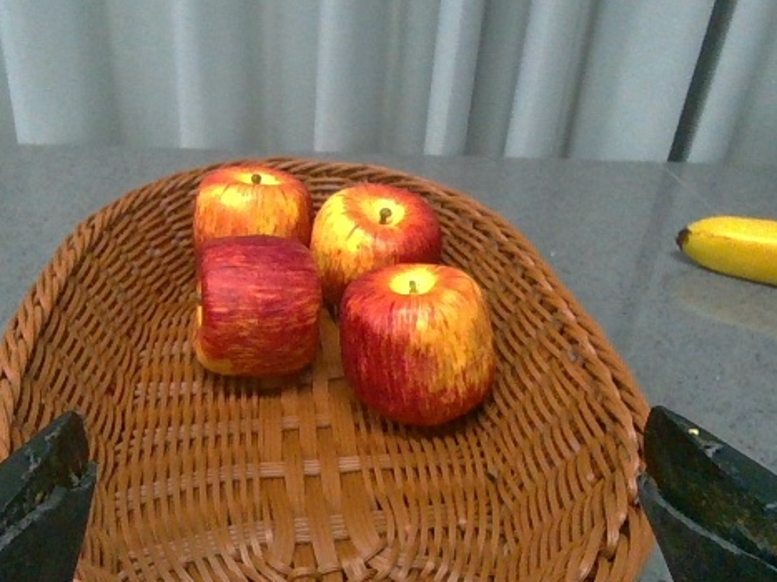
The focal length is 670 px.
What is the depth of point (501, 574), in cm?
22.7
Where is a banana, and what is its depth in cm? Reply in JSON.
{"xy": [766, 251], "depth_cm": 42.7}
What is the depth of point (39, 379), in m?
0.256
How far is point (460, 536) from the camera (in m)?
0.245
